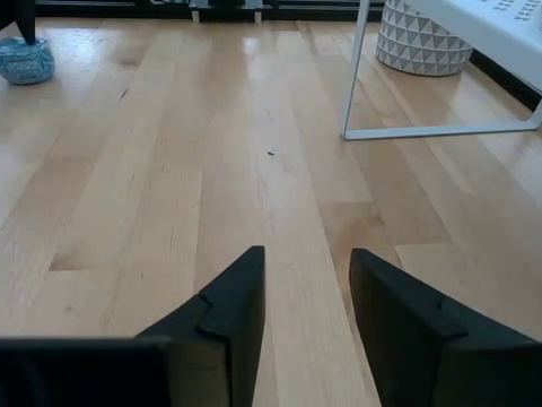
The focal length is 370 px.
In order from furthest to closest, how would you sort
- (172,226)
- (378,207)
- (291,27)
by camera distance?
(291,27)
(378,207)
(172,226)

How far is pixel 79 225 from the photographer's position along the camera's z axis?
0.877 feet

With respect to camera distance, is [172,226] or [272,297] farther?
[172,226]

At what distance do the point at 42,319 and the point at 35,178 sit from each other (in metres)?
0.143

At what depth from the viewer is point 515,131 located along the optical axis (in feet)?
1.273

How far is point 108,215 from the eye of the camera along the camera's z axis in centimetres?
27.6

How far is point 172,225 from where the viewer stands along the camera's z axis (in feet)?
0.887

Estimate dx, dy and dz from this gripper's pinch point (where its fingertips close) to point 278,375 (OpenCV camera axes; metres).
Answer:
(-0.008, 0.072, 0.083)

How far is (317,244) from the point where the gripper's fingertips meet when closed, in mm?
153

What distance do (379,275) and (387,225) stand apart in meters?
0.202

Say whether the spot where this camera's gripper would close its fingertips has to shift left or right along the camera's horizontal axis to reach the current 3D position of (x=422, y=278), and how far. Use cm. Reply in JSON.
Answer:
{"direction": "right", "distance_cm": 8.8}

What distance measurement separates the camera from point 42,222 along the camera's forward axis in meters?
0.268

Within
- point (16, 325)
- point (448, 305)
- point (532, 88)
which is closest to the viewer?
point (448, 305)

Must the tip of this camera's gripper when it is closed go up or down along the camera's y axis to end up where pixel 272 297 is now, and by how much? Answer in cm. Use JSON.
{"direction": "down", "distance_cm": 4.0}

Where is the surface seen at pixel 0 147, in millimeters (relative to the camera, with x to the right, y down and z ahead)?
(-247, -51, 337)

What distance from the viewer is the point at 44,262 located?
0.241 meters

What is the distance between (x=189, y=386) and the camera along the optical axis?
4.2cm

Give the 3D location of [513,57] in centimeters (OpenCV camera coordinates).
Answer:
(9.7, -5.9, 14.5)

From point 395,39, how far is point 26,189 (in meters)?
0.454

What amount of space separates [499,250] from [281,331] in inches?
6.75

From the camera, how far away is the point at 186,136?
360 mm

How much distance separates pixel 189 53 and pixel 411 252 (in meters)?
0.415

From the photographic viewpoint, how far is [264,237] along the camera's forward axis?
0.264 m

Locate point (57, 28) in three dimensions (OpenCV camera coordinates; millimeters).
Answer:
(-335, -273, 576)

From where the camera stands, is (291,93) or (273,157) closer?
(273,157)

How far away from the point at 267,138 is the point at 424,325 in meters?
0.310

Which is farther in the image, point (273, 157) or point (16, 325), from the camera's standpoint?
point (273, 157)
